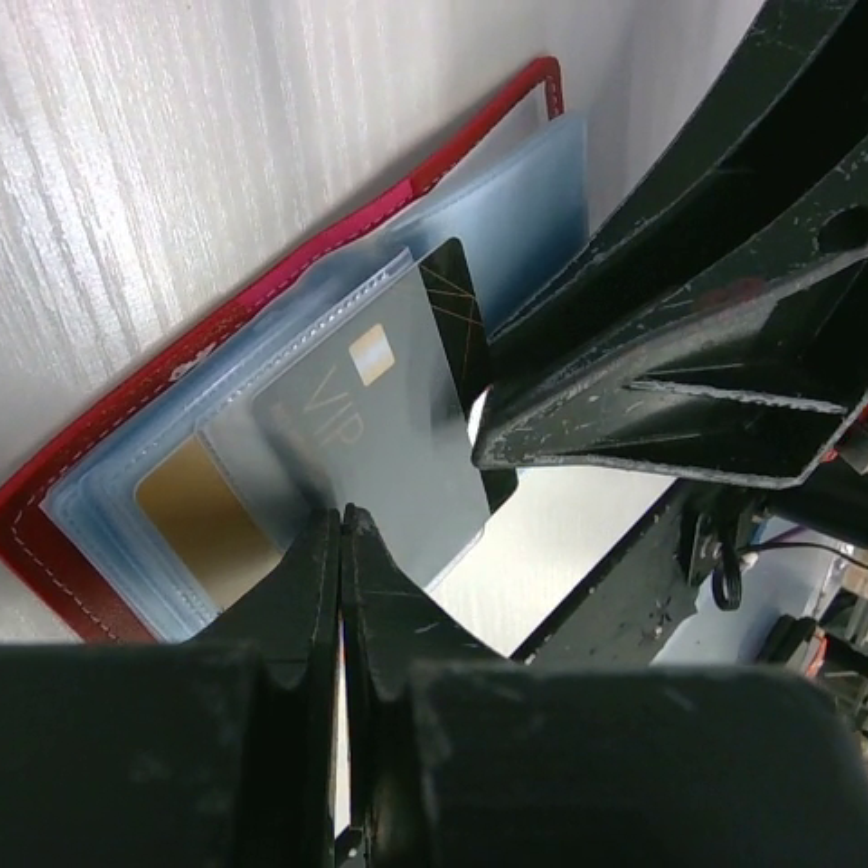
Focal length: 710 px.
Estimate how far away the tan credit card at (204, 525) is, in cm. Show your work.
Actual size ≈ 1.4 cm
Edges: (174, 549), (237, 500)
Size in pixels = √((237 − 174)² + (549 − 500)²) = 80 px
Depth = focal length × actual size / size in pixels = 710 × 1.4 / 80 = 12.4 cm
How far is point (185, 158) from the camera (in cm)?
11.2
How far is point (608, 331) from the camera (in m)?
0.14
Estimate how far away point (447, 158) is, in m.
0.15
